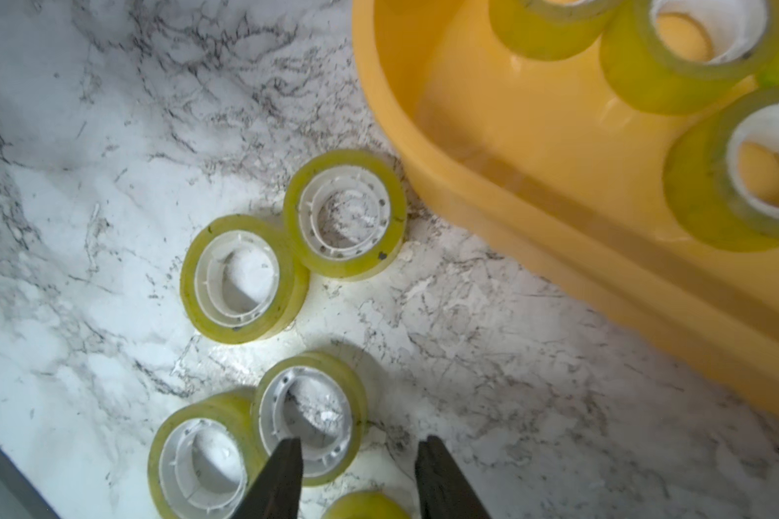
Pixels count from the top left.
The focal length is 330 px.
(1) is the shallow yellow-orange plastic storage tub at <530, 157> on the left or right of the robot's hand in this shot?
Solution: right
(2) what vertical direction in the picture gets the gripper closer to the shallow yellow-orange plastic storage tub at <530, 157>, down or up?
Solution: up
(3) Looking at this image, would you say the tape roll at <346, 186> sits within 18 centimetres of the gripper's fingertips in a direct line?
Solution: yes
